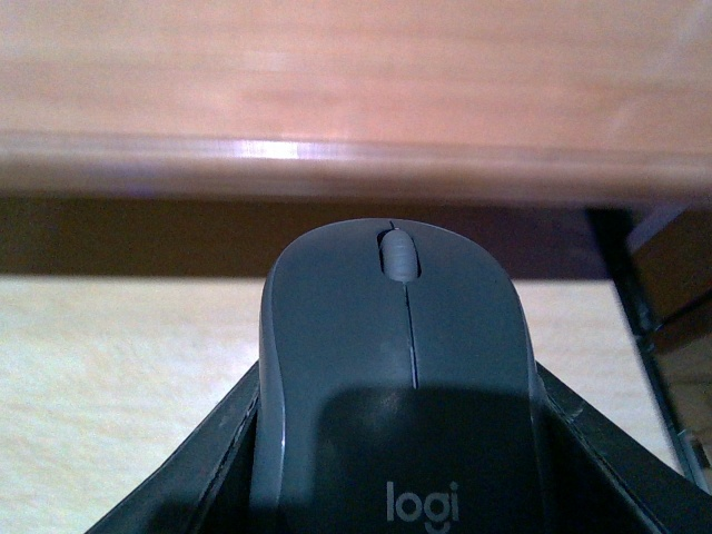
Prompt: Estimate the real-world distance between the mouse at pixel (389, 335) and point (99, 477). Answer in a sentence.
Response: The distance from the mouse at pixel (389, 335) to point (99, 477) is 0.141 m.

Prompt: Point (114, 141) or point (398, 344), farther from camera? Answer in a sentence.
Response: When point (114, 141) and point (398, 344) are compared by camera distance, the farther is point (114, 141).

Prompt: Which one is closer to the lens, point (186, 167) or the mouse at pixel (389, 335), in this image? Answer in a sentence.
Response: Of the two, point (186, 167) and the mouse at pixel (389, 335), the one nearest the camera is the mouse at pixel (389, 335).

